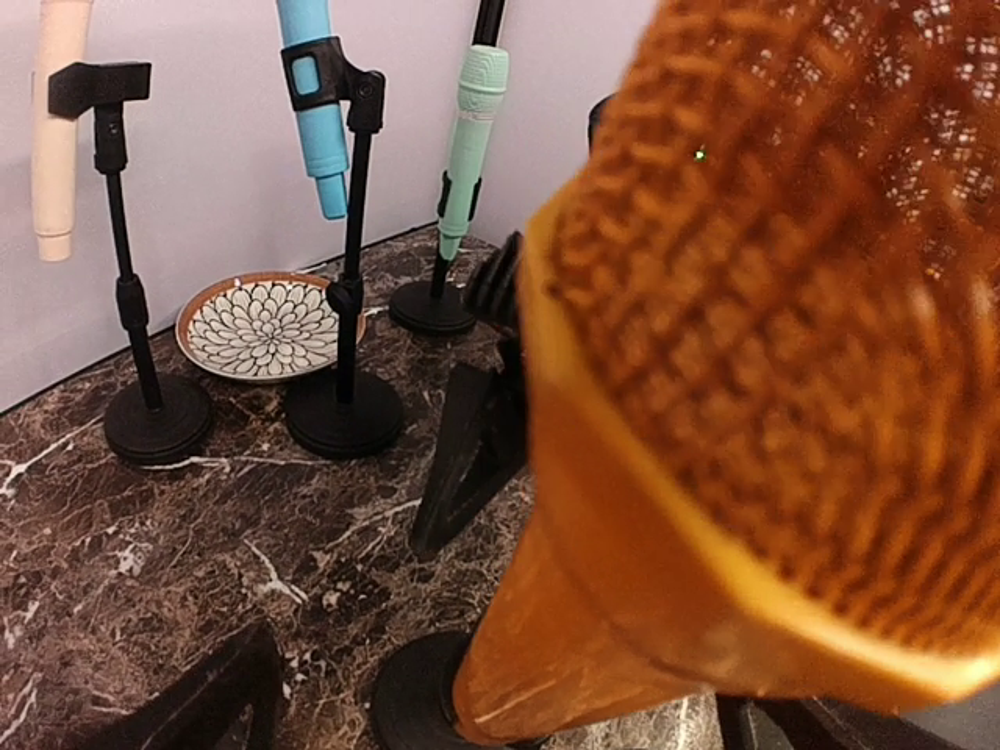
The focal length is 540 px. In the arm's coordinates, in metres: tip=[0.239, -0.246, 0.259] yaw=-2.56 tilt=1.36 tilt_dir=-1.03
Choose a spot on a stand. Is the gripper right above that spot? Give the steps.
Stand: pixel (158, 421)
Spot straight below the gripper: below the image
Gap right in the image ≈ -0.257 m
Gap up in the image ≈ 0.267 m
Image right, in the arm's axes = (cos(yaw), sin(yaw)) = (cos(-2.56), sin(-2.56)) = (-0.836, -0.549)
Image up, in the arm's axes = (-sin(yaw), cos(yaw)) = (0.549, -0.836)
Move = gap right × image right + gap up × image up = -0.257 × (-0.836, -0.549) + 0.267 × (0.549, -0.836) = (0.361, -0.082) m
Goal = tip + move = (0.239, -0.246) + (0.361, -0.082) = (0.600, -0.328) m
Length of the move = √(0.361² + (-0.082)²) = 0.370 m
Lined up (within 0.02 m)? 0.370 ≥ 0.02, so no
